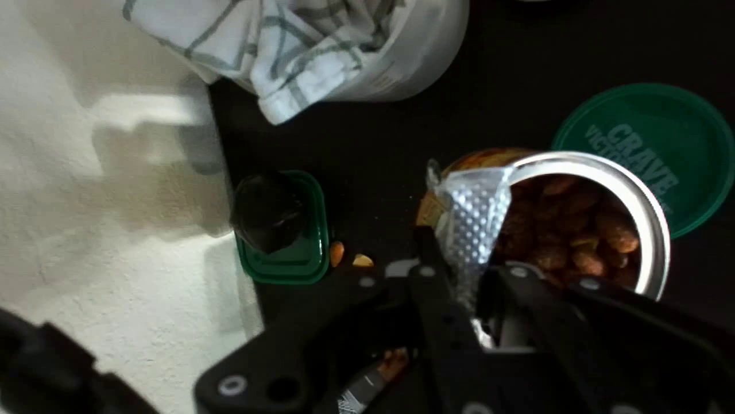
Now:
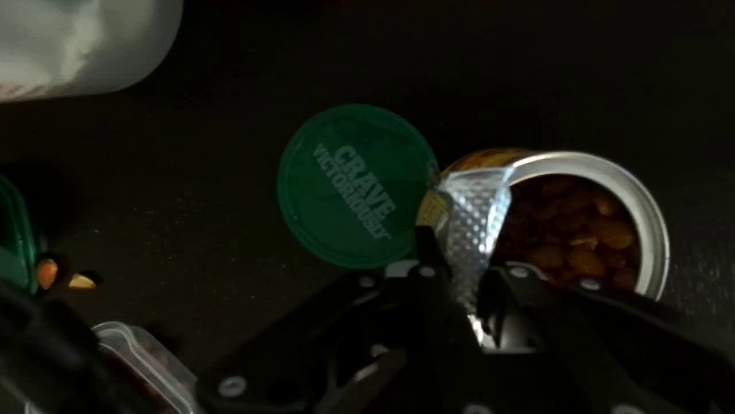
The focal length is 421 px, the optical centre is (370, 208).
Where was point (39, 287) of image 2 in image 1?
[329, 265]
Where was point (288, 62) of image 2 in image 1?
[556, 57]
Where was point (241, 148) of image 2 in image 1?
[508, 138]
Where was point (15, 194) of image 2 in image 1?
[318, 190]
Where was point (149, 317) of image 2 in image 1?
hidden
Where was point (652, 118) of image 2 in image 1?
out of view
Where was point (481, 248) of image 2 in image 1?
moved
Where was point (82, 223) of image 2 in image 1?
[364, 212]
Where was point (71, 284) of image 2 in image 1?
[354, 262]
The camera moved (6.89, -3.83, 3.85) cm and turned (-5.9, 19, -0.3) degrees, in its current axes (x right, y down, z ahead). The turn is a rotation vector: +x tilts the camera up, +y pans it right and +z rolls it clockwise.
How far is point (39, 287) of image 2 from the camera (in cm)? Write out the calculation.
Same point in image 1: (329, 265)
Lens distortion: small
Without the rotation = (329, 265) rotated by (5.9, -19, 0.3) degrees = (178, 224)
Disparity in x = 178 - 39 = 139 px
Pixels from centre = 178 - 370 = -192 px
Depth = (focal length * move right - pixels from centre * move ahead) / disparity = (421 * 6.89 - (-192) * 3.85) / 139 = (2900.69 - (-739.2)) / 139 = 3639.89 / 139 = 26.2 cm
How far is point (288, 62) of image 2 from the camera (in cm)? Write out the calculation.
Same point in image 1: (556, 57)
Lens distortion: small
Without the rotation = (556, 57) rotated by (5.9, -19, 0.3) degrees = (411, 22)
Disparity in x = 411 - 288 = 123 px
Pixels from centre = 411 - 370 = 41 px
Depth = (focal length * move right - pixels from centre * move ahead) / disparity = (421 * 6.89 - 41 * 3.85) / 123 = (2900.69 - 157.85) / 123 = 2742.84 / 123 = 22.3 cm
